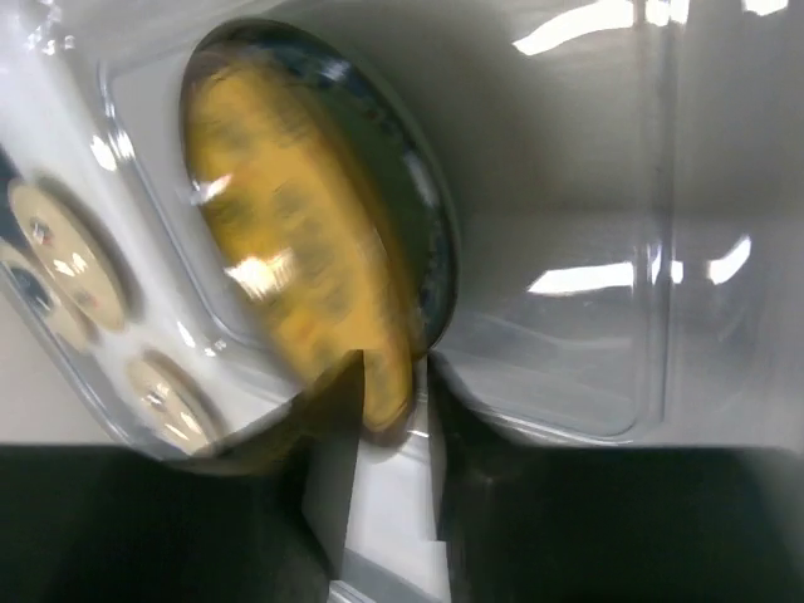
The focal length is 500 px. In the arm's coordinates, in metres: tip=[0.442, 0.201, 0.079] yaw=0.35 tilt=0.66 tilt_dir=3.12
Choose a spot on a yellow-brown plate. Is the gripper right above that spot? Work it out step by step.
Yellow-brown plate: at (302, 250)
Going straight down, the gripper lands at: (493, 270)
Offset right in the picture ≈ -0.057 m
Offset up in the picture ≈ 0.010 m
Picture right, in the arm's axes = (cos(yaw), sin(yaw)) = (cos(0.35), sin(0.35)) = (0.939, 0.343)
Picture up, in the arm's axes = (-sin(yaw), cos(yaw)) = (-0.343, 0.939)
Move = offset right · picture right + offset up · picture up = -0.057 · (0.939, 0.343) + 0.010 · (-0.343, 0.939) = (-0.057, -0.010) m
Goal = tip + move = (0.442, 0.201) + (-0.057, -0.010) = (0.385, 0.191) m
Length of the move = √((-0.057)² + (-0.010)²) = 0.058 m
Lined up (within 0.02 m)? 0.058 ≥ 0.02, so no
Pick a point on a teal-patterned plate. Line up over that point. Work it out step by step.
Teal-patterned plate: at (434, 239)
Going straight down, the gripper lands at: (493, 270)
Offset right in the picture ≈ -0.012 m
Offset up in the picture ≈ 0.020 m
Picture right, in the arm's axes = (cos(yaw), sin(yaw)) = (cos(0.35), sin(0.35)) = (0.939, 0.343)
Picture up, in the arm's axes = (-sin(yaw), cos(yaw)) = (-0.343, 0.939)
Move = offset right · picture right + offset up · picture up = -0.012 · (0.939, 0.343) + 0.020 · (-0.343, 0.939) = (-0.018, 0.015) m
Goal = tip + move = (0.442, 0.201) + (-0.018, 0.015) = (0.424, 0.216) m
Length of the move = √((-0.018)² + 0.015²) = 0.023 m
Lined up to begin with (within 0.02 m)? 0.023 ≥ 0.02, so no
